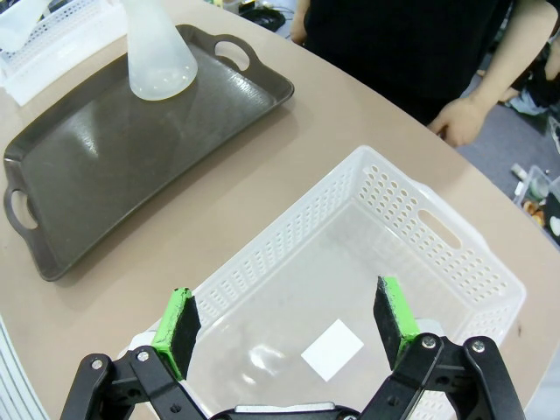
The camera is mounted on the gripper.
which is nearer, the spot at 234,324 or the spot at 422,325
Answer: The spot at 422,325
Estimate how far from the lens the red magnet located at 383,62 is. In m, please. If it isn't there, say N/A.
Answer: N/A
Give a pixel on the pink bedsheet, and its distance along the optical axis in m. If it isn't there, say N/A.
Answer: N/A
